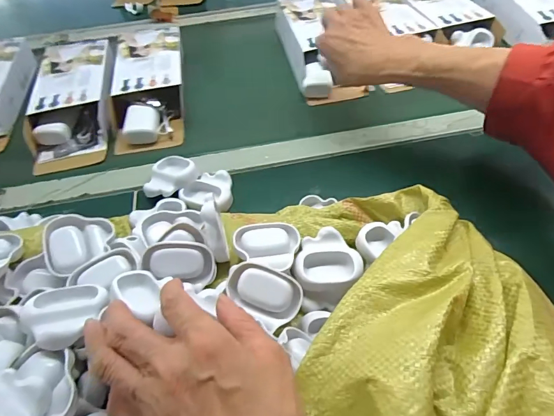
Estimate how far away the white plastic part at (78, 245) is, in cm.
37.1
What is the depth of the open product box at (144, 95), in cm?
56.3
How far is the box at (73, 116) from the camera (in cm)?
55.3
